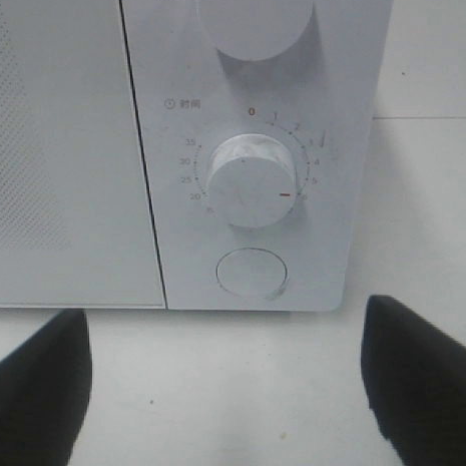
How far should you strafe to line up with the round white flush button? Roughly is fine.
2 centimeters to the right.
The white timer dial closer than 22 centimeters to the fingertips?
Yes.
